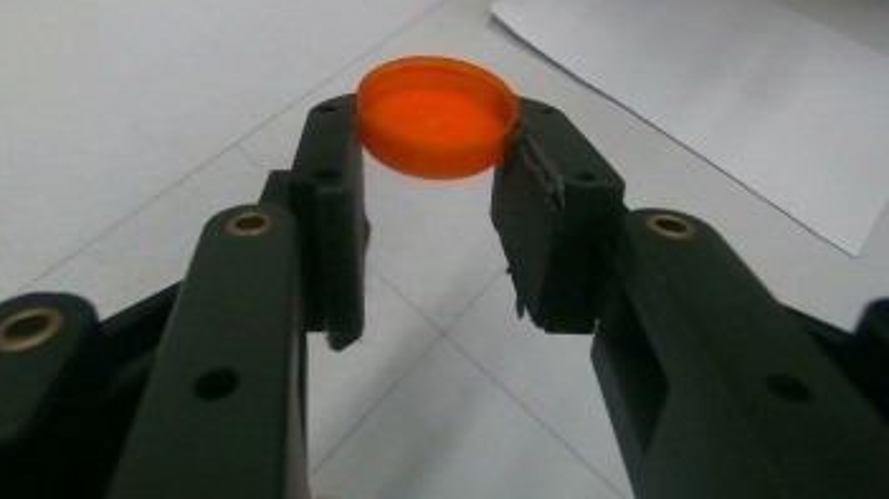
Input: What's the grasp width for the small round orange plastic cap?
[A] 0.8 inches
[B] 1.2 inches
[C] 1.8 inches
Output: B
Input: Work out how far the small round orange plastic cap is from the camera's viewpoint.
[A] 4.4 inches
[B] 2.2 inches
[C] 6.3 inches
[D] 3.1 inches
Output: A
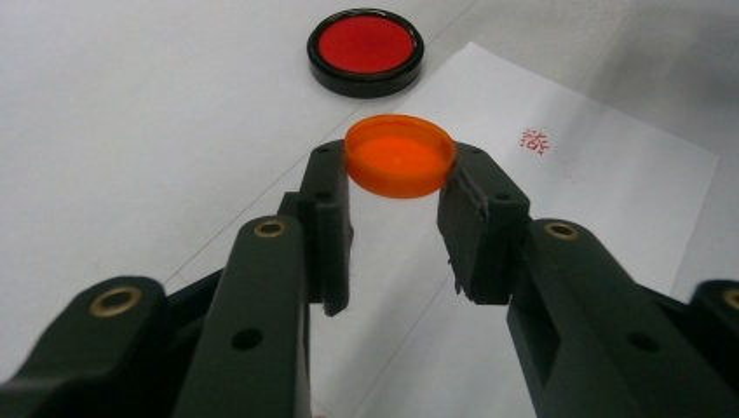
Input: Work out how far the small round orange plastic cap is from the camera's viewpoint.
[A] 12.6 inches
[B] 3.4 inches
[C] 24.4 inches
[D] 6.5 inches
Output: B
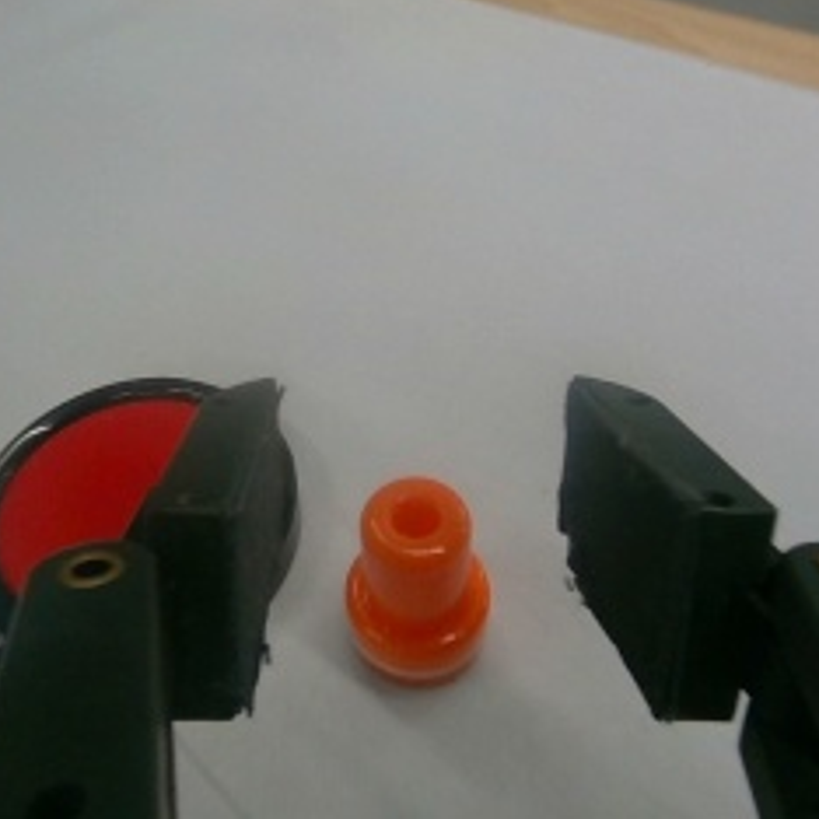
Input: Work out how far the orange nozzle is from the camera's viewpoint.
[A] 21.8 inches
[B] 10.4 inches
[C] 5.0 inches
[D] 2.4 inches
Output: C
